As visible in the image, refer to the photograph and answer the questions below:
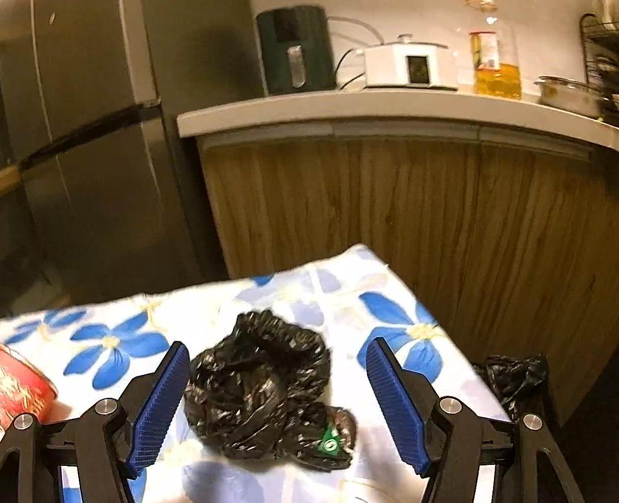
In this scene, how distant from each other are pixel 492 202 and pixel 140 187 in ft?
2.467

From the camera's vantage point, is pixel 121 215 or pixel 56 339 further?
pixel 121 215

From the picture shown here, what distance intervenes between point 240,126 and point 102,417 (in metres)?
0.633

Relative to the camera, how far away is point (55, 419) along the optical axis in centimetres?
13.1

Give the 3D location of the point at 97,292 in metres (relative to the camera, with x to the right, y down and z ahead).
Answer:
(-0.700, 0.132, 0.849)

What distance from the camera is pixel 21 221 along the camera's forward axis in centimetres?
81.4

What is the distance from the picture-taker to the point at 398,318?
23.2 centimetres

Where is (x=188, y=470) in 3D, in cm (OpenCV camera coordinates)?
(-6.0, 11.4, 12.2)

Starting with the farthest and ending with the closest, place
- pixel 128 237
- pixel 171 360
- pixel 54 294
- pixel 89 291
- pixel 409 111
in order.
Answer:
pixel 54 294 → pixel 89 291 → pixel 128 237 → pixel 409 111 → pixel 171 360

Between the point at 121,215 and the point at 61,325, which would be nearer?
the point at 61,325

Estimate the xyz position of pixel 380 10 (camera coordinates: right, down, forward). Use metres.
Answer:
(0.275, -0.845, 0.824)

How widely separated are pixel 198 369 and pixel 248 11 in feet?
3.986

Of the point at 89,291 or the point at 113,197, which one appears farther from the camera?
the point at 89,291

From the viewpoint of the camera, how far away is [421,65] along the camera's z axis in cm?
64.9

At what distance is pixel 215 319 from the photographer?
0.815ft

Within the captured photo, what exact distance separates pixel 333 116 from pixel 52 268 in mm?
1132

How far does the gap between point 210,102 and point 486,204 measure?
72.2 cm

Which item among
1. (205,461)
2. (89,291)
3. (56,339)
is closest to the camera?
(205,461)

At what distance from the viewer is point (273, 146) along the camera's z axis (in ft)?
2.053

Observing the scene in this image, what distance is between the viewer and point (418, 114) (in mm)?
510

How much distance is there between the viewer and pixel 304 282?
29.0 cm

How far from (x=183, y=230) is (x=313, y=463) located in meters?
0.649

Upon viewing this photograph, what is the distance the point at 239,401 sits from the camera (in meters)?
0.132
